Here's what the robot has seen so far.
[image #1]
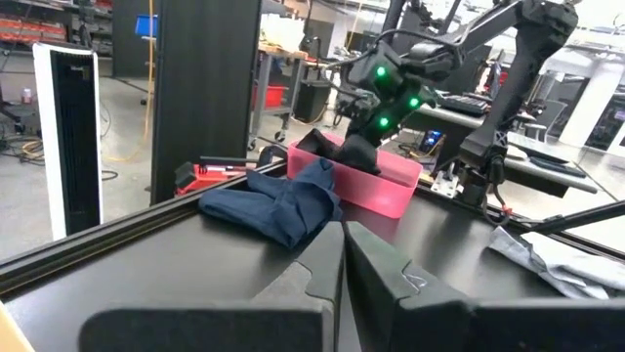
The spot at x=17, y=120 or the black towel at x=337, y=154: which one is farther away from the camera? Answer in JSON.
{"answer": "spot at x=17, y=120"}

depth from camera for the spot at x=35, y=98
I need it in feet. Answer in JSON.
{"answer_ft": 9.2}

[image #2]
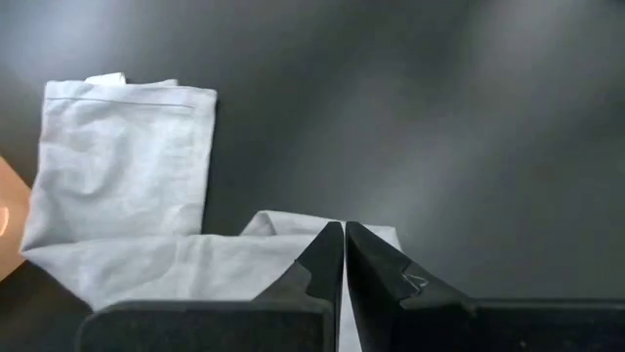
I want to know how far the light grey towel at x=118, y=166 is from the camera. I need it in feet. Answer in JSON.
{"answer_ft": 0.8}

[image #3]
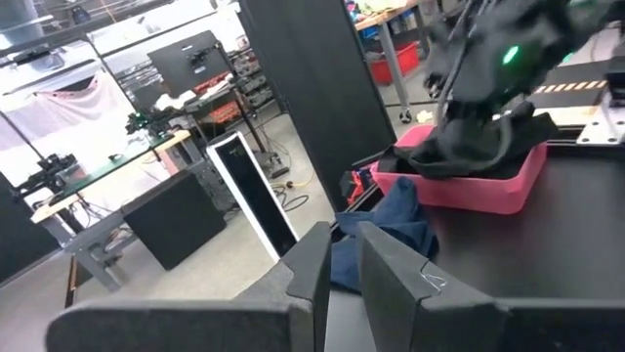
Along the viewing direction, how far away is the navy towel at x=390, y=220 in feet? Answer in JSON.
{"answer_ft": 1.6}

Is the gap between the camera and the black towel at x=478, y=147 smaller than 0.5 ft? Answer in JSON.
{"answer": false}

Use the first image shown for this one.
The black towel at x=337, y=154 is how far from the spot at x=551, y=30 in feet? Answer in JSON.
{"answer_ft": 1.4}

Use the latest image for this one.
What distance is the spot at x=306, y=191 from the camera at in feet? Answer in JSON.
{"answer_ft": 9.0}

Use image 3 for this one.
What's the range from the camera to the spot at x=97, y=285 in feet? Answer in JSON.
{"answer_ft": 9.3}

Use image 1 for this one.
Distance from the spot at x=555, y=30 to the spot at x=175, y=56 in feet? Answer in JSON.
{"answer_ft": 4.9}

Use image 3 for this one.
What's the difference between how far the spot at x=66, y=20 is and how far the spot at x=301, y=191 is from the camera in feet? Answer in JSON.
{"answer_ft": 3.0}

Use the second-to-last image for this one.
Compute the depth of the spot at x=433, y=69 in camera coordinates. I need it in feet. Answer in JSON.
{"answer_ft": 0.9}

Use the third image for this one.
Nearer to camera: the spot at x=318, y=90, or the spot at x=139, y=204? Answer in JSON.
{"answer": "spot at x=318, y=90"}

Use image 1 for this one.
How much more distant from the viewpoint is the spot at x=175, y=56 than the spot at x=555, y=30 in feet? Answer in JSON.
{"answer_ft": 3.2}

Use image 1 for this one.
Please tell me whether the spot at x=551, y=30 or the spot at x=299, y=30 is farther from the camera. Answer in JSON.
{"answer": "spot at x=299, y=30"}

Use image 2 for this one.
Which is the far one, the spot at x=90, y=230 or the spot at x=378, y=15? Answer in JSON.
{"answer": "spot at x=378, y=15"}

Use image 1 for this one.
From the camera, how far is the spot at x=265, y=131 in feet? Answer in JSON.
{"answer_ft": 12.4}

